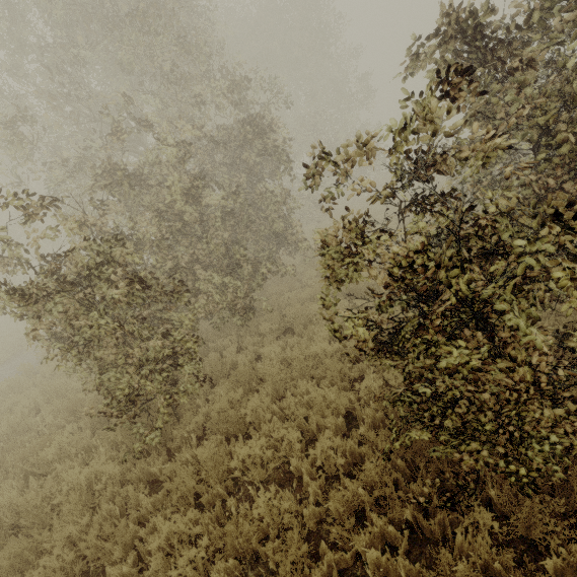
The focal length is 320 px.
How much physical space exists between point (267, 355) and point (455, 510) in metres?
4.33

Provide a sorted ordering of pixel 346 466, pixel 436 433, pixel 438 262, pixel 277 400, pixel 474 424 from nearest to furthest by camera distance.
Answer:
1. pixel 438 262
2. pixel 474 424
3. pixel 436 433
4. pixel 346 466
5. pixel 277 400

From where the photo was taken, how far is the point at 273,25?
20.8 meters

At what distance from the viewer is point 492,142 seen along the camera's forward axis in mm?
1851

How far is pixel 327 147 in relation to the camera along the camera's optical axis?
21608mm

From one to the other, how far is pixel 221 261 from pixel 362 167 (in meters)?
20.1

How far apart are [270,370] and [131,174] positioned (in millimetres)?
5211

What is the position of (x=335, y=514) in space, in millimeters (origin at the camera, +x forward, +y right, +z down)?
(3710, 533, 2612)

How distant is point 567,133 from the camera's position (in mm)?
3126

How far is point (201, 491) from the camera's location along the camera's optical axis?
4.56 m

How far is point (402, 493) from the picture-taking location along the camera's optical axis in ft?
11.4

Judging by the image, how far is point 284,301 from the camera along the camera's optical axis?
967 centimetres

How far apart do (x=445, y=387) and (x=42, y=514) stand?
598 centimetres

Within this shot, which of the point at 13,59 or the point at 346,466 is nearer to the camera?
the point at 346,466

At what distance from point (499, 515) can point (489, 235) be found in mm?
2973

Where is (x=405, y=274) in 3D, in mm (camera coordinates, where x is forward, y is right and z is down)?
(2142, 754, -90)

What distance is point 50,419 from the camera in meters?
7.20

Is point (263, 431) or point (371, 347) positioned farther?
point (263, 431)

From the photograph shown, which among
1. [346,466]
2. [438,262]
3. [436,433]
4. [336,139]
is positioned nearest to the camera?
[438,262]

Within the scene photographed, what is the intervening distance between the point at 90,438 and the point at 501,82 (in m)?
8.85

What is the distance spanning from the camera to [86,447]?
5991 mm

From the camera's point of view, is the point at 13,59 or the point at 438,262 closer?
the point at 438,262

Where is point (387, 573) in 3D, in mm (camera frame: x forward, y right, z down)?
(3206, 984, 2837)
